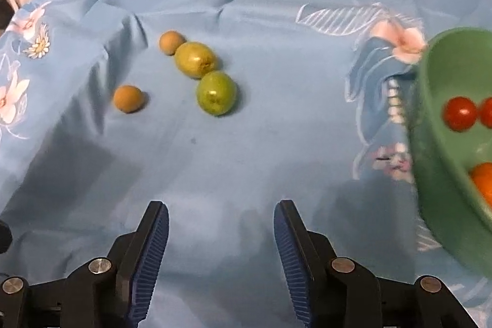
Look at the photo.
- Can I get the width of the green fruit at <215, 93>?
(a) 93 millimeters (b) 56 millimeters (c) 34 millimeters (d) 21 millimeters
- c
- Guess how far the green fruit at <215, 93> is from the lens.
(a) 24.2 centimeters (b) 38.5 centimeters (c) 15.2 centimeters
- a
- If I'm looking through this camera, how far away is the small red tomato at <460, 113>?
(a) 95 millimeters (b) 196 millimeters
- b
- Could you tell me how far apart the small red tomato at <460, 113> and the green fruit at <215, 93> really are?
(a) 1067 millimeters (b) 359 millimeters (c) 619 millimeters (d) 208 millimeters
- d
